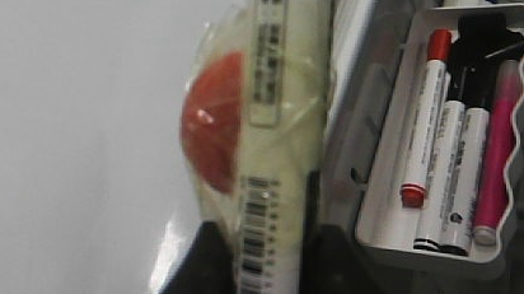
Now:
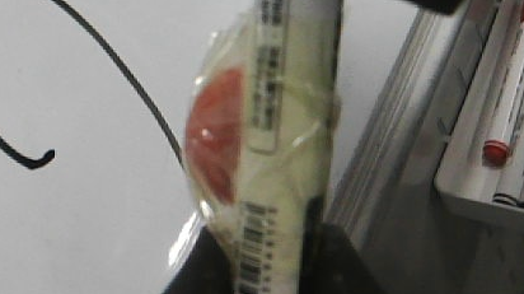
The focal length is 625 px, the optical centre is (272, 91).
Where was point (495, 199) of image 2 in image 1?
[415, 244]
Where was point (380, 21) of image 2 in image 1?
hidden
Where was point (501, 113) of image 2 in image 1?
[415, 155]
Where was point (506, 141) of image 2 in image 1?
[422, 183]
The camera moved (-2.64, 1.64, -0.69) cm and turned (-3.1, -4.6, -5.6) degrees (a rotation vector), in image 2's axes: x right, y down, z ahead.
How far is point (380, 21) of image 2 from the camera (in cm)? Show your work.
In image 1: hidden, so can't triangulate
Depth by eye: about 26.6 cm
